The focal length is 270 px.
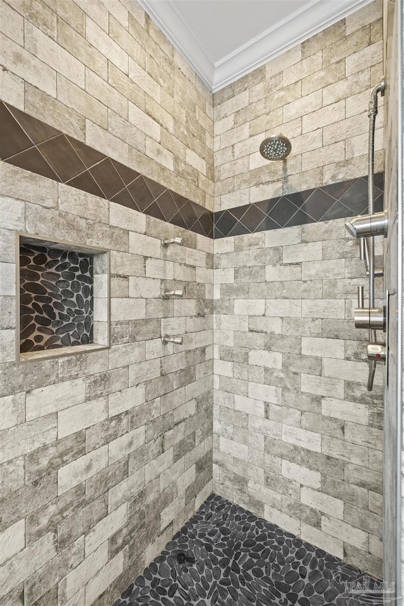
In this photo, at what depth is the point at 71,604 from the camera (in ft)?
3.69

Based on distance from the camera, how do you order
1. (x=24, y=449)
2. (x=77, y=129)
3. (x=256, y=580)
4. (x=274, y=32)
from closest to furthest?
(x=24, y=449) → (x=77, y=129) → (x=256, y=580) → (x=274, y=32)

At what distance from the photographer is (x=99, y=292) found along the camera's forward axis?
4.34ft

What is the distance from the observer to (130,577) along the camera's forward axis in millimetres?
1385

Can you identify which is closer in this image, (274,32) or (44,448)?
(44,448)

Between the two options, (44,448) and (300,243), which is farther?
(300,243)

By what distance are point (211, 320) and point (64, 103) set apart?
152 cm

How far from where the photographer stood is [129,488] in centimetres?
139

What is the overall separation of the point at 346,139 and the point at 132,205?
4.25 ft

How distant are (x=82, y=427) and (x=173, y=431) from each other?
67cm

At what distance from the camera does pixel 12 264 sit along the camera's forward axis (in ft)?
3.15

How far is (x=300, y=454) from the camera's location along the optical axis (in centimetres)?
169

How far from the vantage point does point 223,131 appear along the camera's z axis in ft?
6.76

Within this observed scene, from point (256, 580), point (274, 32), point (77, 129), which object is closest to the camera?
point (77, 129)

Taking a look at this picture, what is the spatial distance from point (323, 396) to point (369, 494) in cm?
53

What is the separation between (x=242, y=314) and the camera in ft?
6.44

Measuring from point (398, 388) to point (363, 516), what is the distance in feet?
5.69

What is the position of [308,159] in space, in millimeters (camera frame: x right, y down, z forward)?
(676, -906, 1693)

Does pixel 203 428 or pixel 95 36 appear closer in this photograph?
pixel 95 36

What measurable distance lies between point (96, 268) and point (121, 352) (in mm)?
444

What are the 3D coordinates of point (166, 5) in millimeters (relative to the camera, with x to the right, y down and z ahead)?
(-207, -1731, 1557)

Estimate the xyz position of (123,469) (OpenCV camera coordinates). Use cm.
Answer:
(-40, 85, 136)

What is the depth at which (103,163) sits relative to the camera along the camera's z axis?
1276mm
